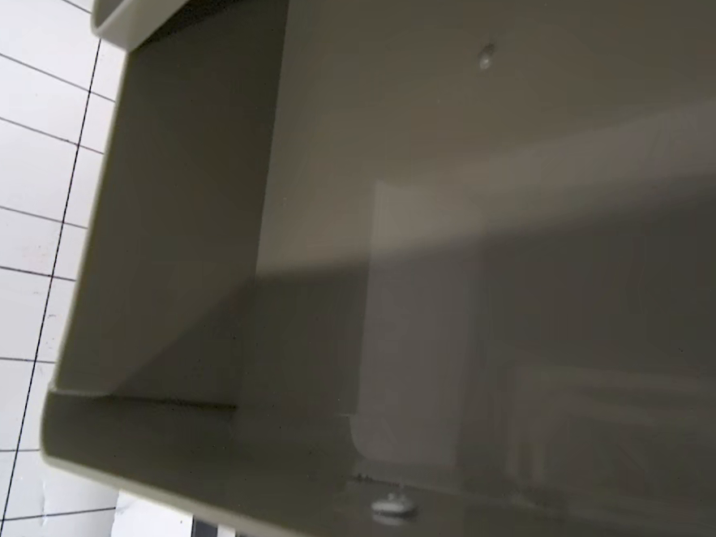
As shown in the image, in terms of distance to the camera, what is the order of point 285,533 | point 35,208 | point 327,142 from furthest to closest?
point 35,208 → point 327,142 → point 285,533

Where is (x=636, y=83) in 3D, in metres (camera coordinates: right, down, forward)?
(0.048, -0.030, 0.090)

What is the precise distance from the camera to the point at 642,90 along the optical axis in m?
0.09

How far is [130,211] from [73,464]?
0.215 ft

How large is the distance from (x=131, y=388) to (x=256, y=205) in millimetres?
65

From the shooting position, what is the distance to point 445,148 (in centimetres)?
12.3

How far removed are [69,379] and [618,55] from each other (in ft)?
0.48

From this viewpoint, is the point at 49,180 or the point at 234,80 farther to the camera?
the point at 49,180

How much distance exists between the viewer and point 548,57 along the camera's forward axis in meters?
0.10

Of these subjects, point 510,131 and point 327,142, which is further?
point 327,142

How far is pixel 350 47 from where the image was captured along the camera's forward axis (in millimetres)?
164

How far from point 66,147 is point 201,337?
0.51 meters

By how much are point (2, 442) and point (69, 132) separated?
0.29 metres

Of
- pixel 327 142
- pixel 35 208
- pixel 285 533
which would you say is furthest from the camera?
pixel 35 208

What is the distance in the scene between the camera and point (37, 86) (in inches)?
22.68

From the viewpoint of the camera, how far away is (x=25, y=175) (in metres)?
0.57

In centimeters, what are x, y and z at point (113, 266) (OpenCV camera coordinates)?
(-6.7, -0.1, 15.7)

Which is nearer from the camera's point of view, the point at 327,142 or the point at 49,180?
the point at 327,142

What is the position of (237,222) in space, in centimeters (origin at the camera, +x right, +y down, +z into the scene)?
(-3.9, -1.4, 18.1)

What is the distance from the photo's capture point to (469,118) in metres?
0.12

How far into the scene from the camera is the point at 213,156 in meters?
0.18

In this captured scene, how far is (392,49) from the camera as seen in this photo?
14.6cm

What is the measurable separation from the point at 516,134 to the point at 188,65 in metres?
0.11
